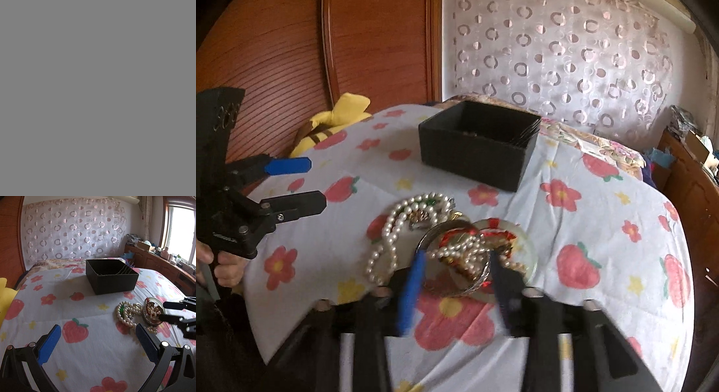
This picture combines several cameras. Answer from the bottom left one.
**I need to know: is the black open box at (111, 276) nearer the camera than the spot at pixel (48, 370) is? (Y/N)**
N.

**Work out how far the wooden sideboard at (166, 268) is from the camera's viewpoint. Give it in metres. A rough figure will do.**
1.12 m.

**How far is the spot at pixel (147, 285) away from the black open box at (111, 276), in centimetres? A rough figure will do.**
18 cm.

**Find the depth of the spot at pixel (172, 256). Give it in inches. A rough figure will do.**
45 in.

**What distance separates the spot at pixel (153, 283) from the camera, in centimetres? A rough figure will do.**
34 cm.

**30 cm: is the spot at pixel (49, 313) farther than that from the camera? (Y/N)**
N.

